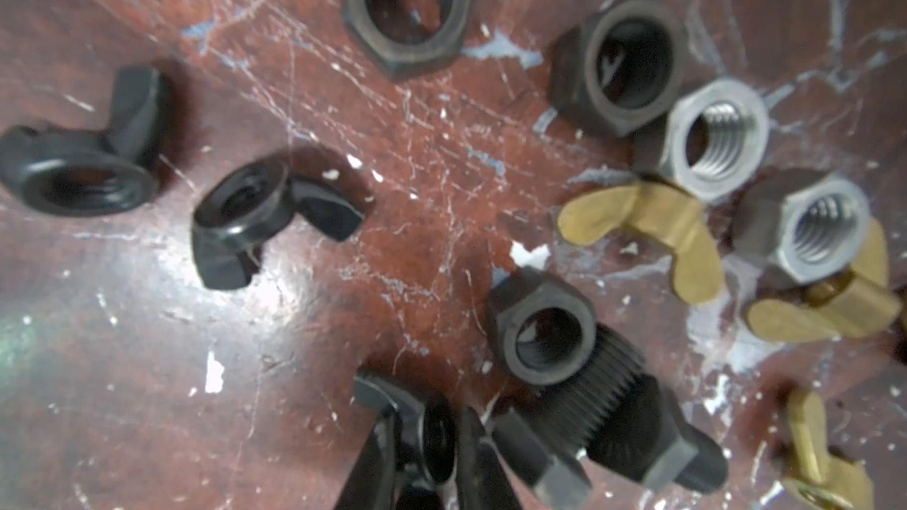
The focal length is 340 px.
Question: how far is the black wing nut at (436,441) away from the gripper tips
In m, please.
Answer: About 0.007 metres

